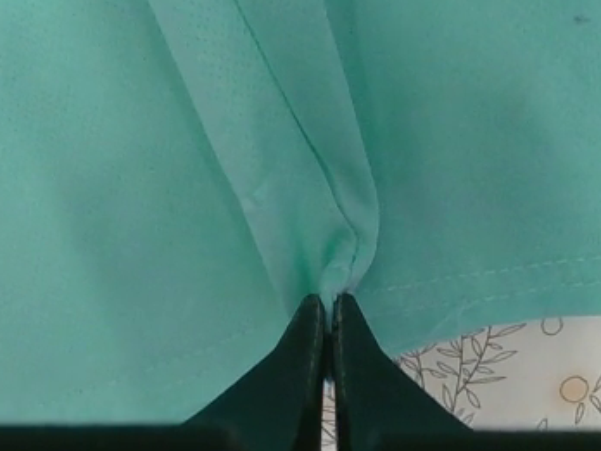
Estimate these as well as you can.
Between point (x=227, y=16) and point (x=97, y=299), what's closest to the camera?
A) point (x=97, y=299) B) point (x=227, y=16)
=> B)
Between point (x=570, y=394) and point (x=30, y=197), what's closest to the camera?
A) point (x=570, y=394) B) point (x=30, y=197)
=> B)
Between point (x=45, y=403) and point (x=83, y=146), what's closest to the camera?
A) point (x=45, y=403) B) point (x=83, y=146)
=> B)
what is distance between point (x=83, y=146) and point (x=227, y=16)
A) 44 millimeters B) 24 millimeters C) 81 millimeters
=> A)
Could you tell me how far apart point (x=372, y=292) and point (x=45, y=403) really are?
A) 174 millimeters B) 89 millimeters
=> B)
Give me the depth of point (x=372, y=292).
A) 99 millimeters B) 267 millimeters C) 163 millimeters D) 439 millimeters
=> C)
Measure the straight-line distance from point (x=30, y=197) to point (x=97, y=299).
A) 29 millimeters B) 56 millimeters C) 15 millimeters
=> A)
